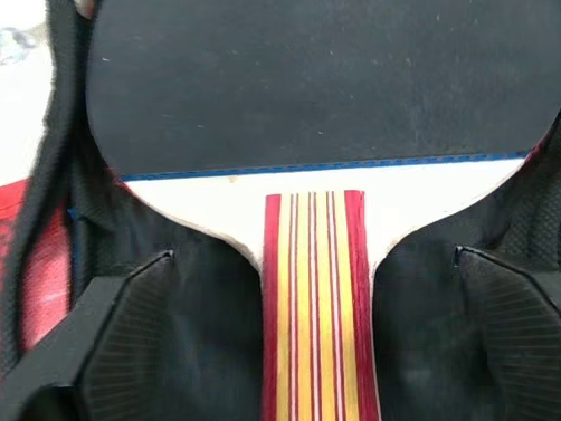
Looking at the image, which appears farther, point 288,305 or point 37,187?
point 37,187

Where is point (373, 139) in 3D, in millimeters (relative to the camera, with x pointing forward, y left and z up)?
(123, -26, 20)

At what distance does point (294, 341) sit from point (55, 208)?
91mm

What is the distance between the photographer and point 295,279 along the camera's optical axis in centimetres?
10.2

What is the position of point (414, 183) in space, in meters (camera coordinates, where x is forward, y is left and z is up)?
(0.117, -0.035, 0.007)

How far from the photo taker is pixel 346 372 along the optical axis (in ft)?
0.30

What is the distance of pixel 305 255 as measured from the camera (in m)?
0.10

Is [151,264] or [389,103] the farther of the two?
[389,103]

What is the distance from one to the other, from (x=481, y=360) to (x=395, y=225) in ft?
0.12

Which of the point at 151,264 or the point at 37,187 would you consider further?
the point at 37,187

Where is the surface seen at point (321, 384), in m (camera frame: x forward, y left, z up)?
(0.089, -0.008, -0.036)

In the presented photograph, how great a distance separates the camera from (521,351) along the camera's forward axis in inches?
3.11

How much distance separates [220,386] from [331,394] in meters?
0.03

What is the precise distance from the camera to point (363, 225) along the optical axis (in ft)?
0.36

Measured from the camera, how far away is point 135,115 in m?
0.14

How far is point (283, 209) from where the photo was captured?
114mm

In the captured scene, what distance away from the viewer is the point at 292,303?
0.10 meters

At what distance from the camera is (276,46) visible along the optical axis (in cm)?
14.0

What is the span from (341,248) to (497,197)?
50mm

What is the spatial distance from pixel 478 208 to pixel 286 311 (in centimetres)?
6.0

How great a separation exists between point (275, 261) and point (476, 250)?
0.04m
